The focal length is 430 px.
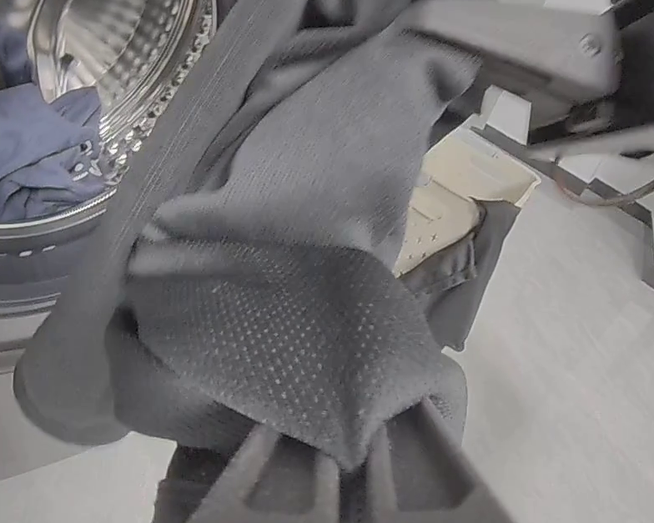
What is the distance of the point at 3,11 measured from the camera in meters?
0.340

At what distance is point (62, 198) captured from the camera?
366 millimetres

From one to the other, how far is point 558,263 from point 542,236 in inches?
6.52

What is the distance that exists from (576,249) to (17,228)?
5.804 feet

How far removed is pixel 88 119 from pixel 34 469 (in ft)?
1.393

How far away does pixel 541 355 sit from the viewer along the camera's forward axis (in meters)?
1.001

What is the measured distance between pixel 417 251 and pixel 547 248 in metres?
0.980

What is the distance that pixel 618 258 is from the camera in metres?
1.698

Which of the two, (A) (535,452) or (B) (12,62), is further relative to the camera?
(A) (535,452)

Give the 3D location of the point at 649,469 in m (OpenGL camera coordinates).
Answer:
(0.669, -0.500, -0.804)

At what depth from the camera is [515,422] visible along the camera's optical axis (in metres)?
0.815

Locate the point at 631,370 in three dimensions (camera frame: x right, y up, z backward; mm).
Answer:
(813, -351, -1068)

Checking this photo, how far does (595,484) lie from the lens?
73.8 centimetres

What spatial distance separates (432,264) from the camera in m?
0.714

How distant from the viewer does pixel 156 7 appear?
1.638 ft

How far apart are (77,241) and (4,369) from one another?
126mm

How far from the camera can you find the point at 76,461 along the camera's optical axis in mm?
500

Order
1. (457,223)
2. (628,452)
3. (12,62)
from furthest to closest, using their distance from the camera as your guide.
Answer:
(628,452), (457,223), (12,62)

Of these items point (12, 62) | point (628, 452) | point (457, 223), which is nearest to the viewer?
point (12, 62)

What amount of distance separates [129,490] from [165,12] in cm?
62.7

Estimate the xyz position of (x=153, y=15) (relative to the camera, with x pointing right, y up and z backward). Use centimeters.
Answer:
(-24.8, 32.6, -50.7)

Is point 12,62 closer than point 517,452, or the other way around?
point 12,62
